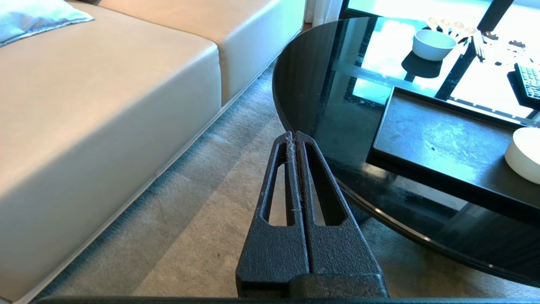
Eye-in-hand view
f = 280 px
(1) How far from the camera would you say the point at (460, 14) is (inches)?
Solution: around 70.2 inches
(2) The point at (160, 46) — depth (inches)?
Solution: around 31.7 inches
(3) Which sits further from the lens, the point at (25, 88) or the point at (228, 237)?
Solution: the point at (228, 237)
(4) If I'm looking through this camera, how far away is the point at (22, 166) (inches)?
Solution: around 18.5 inches
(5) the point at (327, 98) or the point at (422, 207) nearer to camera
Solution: the point at (422, 207)
